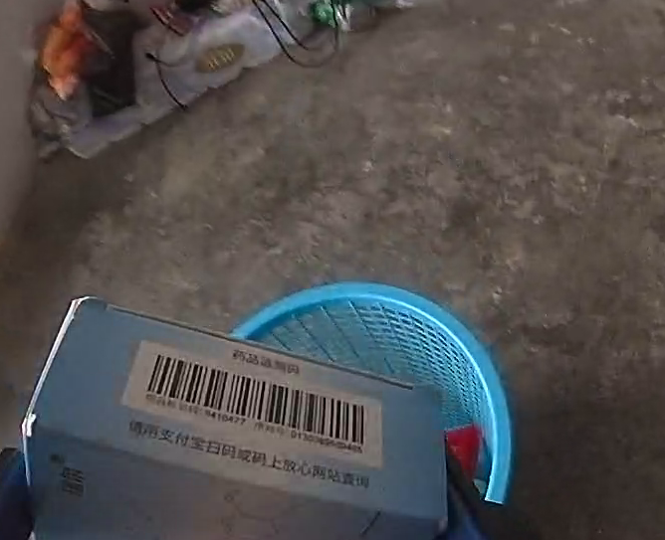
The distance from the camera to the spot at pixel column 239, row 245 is 32.1 inches.
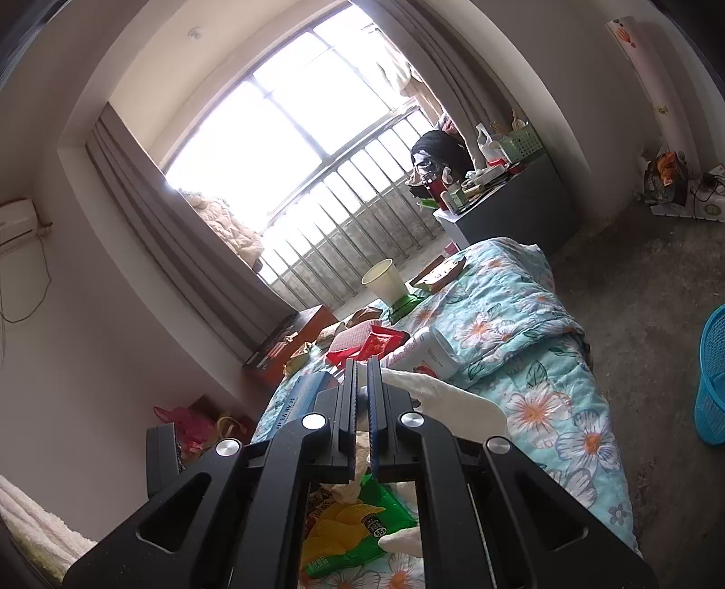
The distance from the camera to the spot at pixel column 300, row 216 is 95.5 inches.
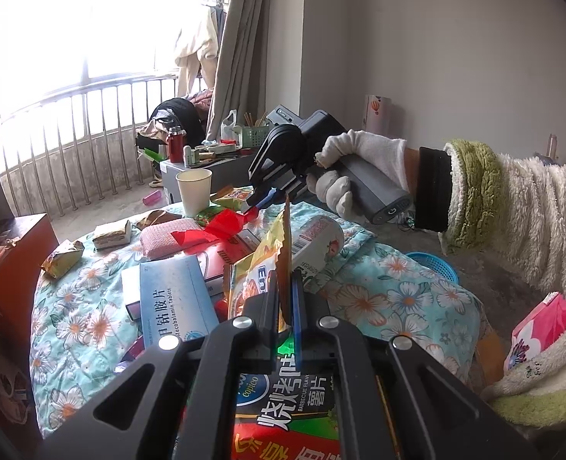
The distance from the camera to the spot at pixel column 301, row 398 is 5.6 inches.
